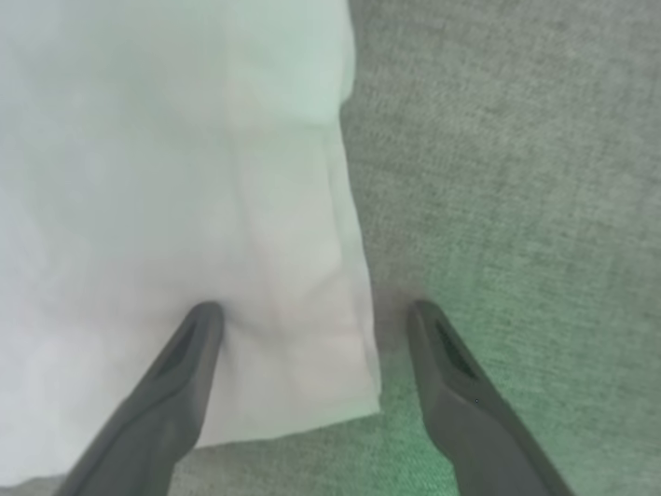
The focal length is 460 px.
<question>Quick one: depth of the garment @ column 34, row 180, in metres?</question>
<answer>0.103 m.</answer>
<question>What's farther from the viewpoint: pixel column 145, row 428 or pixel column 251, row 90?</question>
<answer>Pixel column 251, row 90.</answer>
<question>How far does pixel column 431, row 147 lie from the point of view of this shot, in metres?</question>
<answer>0.112 m.</answer>
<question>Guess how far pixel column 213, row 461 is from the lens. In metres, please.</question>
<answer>0.113 m.</answer>
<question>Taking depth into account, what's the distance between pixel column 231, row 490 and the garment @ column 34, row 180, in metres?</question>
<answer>0.089 m.</answer>
